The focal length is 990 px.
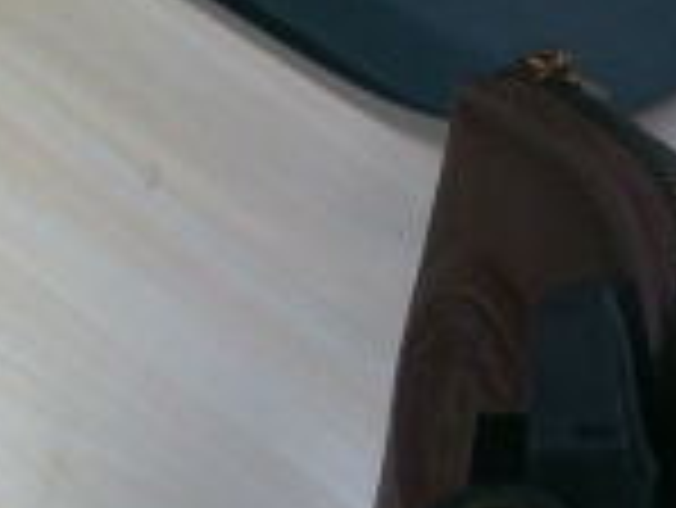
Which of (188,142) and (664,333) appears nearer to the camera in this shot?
(664,333)

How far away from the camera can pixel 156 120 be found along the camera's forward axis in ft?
0.89

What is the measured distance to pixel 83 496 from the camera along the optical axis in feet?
0.94

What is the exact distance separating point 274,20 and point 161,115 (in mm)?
40

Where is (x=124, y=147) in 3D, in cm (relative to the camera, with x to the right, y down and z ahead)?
(-5.3, -2.7, 27.4)

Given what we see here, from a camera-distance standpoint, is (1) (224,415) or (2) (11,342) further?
(2) (11,342)

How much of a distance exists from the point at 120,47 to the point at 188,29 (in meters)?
0.02

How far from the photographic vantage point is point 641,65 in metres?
0.23

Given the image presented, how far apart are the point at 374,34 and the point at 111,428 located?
0.416 ft

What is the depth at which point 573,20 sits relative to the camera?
9.05 inches

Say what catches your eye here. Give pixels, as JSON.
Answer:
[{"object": "pouch", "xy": [478, 324]}]

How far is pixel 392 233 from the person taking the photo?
251 millimetres

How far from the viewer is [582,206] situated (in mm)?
135

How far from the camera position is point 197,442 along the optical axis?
0.27 meters

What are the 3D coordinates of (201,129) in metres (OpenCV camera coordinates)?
(-0.033, -0.031, 0.266)

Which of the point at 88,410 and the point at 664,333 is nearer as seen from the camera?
the point at 664,333

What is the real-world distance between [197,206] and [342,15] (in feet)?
0.20

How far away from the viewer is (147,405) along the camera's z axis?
27.8 centimetres
